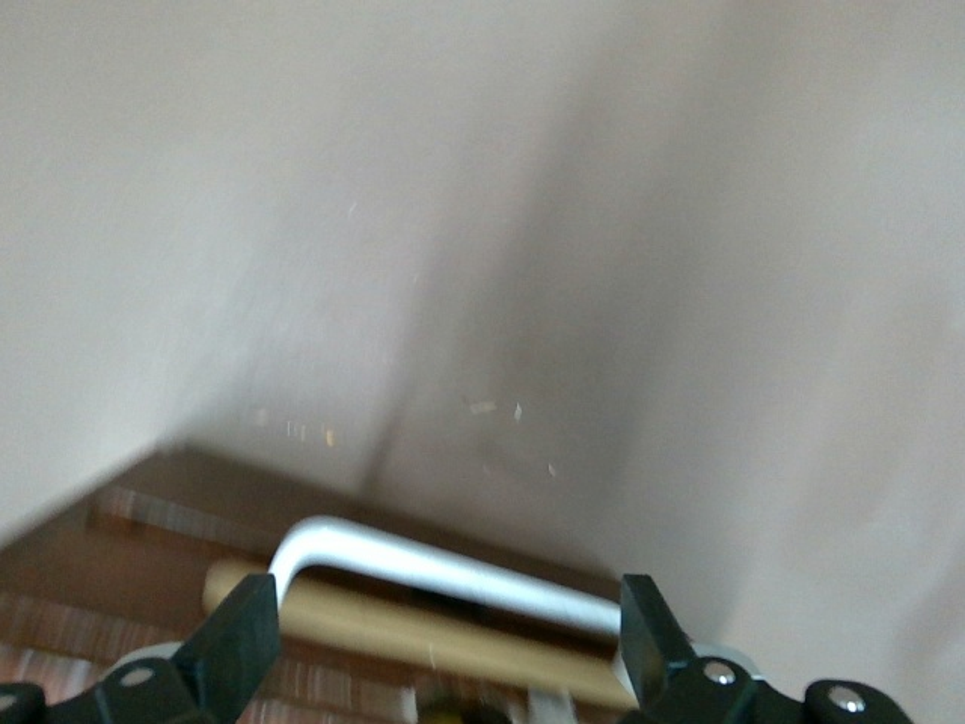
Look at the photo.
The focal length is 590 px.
The fingertips would come level with the white bar handle at 453,570 after a forward move of eight centimetres.
